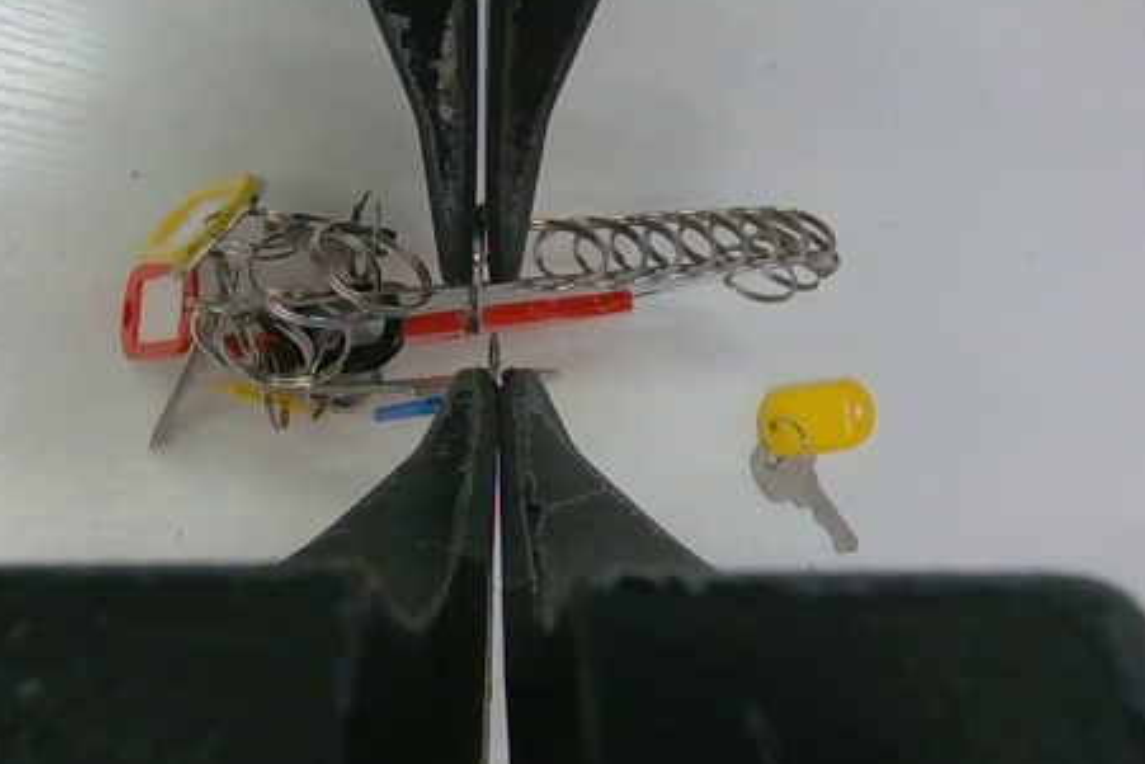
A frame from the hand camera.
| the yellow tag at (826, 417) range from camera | 32 centimetres |
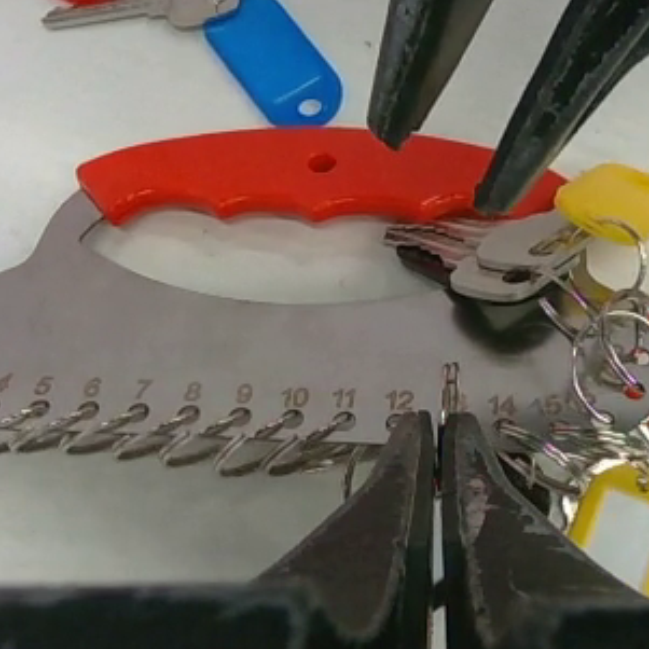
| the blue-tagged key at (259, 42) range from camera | 22 centimetres |
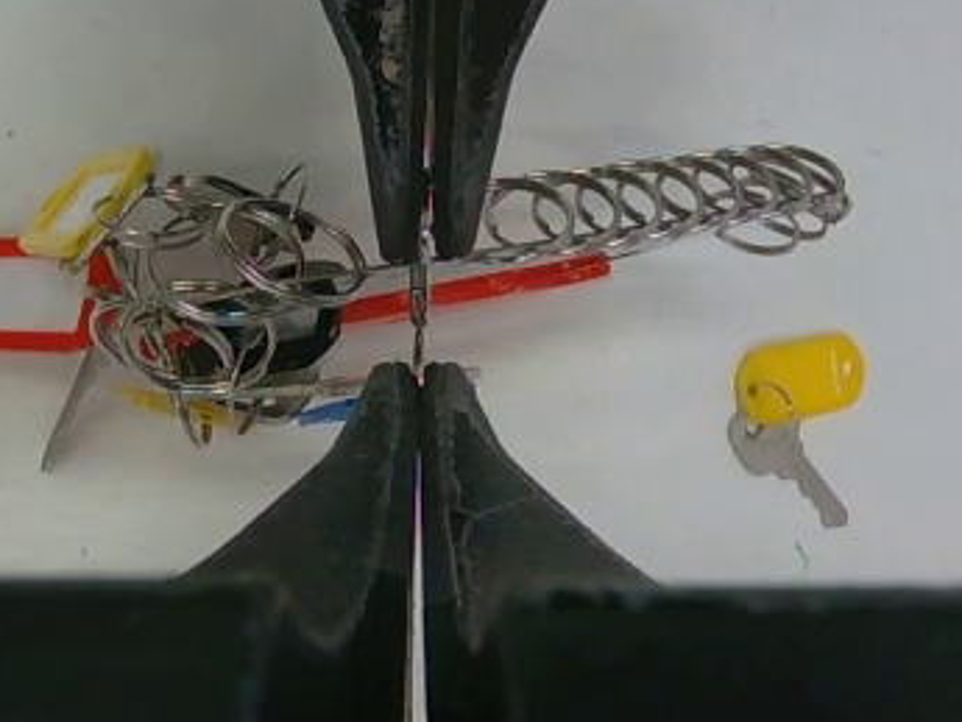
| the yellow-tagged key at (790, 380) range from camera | 31 centimetres |
